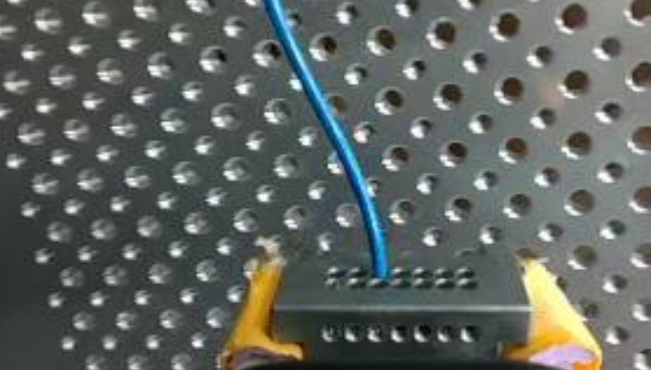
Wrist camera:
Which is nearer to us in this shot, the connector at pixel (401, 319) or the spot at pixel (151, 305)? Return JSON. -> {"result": "connector at pixel (401, 319)"}
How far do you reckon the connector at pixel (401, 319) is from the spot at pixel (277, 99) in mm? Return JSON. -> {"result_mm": 150}
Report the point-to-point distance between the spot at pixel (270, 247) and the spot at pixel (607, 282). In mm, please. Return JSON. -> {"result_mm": 122}
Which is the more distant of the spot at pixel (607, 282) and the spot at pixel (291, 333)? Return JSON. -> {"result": "spot at pixel (607, 282)"}
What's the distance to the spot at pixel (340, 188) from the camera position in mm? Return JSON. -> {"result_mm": 251}
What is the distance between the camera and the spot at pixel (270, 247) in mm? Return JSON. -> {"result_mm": 267}
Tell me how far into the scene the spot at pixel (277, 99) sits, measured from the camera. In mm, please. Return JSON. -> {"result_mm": 248}
